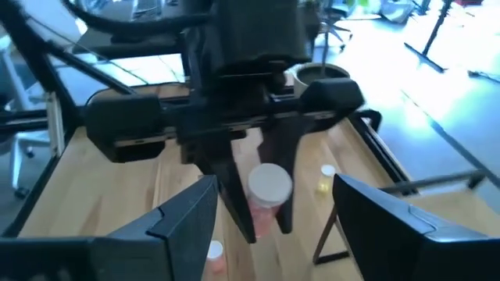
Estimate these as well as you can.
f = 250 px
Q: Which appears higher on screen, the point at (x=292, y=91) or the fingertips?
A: the point at (x=292, y=91)
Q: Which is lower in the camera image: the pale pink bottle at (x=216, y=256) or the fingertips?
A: the pale pink bottle at (x=216, y=256)
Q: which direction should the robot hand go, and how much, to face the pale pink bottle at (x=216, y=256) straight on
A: left 0.067 meters; down 0.224 meters
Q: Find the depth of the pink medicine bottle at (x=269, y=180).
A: 0.165 meters
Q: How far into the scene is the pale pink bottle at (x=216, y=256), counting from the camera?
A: 0.359 meters
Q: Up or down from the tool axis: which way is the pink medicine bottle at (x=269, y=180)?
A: down
